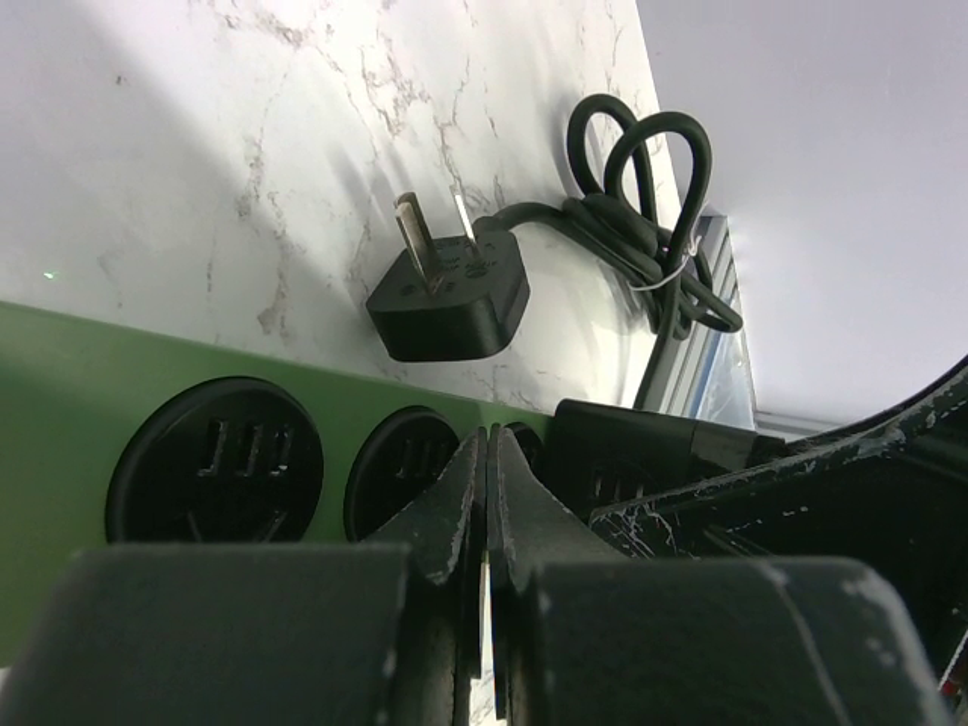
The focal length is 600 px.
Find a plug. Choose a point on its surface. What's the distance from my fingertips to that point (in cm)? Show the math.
Where the fingertips would meet: pixel (486, 439), depth ~ 14.9 cm
Plug: pixel (448, 301), depth ~ 13.9 cm
Ahead = object depth - fingertip depth = 13.9 - 14.9 = -1.0 cm
Right of the fingertips ~ -0.9 cm
Down from the fingertips ~ -3.3 cm
Straight-line distance = sqrt(ahead**2 + right**2 + down**2) = sqrt((-1.0)**2 + (-0.9)**2 + (-3.3)**2) = 3.6 cm
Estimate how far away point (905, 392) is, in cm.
54.1
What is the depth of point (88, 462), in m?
0.08
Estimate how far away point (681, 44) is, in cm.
34.7
